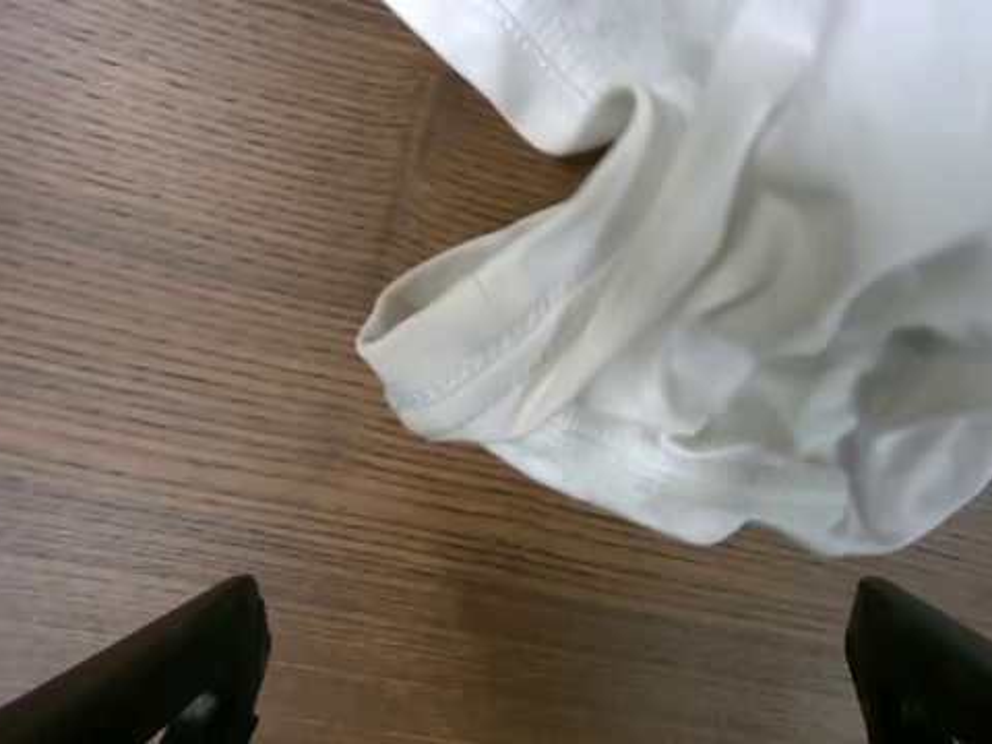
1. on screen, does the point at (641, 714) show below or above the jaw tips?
Below
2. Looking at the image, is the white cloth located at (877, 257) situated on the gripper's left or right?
Right
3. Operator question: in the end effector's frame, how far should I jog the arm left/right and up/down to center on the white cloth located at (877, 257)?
66 millimeters right, then 33 millimeters up
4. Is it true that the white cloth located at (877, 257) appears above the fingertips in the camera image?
Yes
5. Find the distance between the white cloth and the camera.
Approximately 138 millimeters
